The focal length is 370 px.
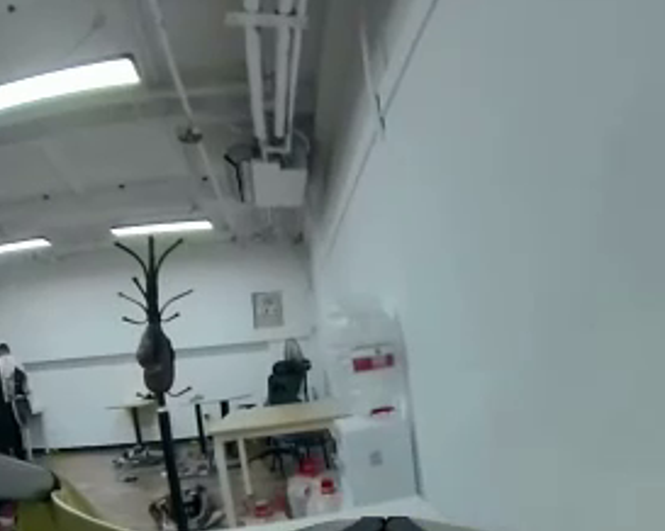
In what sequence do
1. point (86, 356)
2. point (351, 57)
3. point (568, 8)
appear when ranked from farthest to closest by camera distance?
point (86, 356) > point (351, 57) > point (568, 8)

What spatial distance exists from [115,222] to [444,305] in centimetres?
497.5

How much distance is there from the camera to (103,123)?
3.189 m

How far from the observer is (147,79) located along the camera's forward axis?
2964 millimetres

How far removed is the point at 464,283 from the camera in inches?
37.05

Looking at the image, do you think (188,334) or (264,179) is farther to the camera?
(188,334)

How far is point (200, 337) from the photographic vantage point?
16.881 feet

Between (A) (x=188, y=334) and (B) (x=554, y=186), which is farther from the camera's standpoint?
(A) (x=188, y=334)

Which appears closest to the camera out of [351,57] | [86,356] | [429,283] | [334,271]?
[429,283]

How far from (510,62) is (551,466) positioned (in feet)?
2.774

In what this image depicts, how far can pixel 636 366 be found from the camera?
1.300 ft

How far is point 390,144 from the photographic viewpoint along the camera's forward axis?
152.6cm

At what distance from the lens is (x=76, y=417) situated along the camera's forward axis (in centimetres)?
476.1

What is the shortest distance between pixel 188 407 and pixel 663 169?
566.8 cm

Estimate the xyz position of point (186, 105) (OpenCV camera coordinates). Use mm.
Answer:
(-1063, -1157, 2617)

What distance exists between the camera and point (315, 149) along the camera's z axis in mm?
3748

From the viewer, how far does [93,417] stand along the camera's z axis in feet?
15.710

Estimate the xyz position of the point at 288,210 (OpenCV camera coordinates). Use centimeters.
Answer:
(-57.7, -71.9, 492.9)

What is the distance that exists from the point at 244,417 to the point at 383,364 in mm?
1538

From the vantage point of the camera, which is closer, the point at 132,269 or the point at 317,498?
the point at 317,498

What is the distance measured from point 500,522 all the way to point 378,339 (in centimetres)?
85.1

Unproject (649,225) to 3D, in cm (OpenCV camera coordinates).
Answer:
(41.8, -7.2, 38.9)

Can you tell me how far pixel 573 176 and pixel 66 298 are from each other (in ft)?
20.752
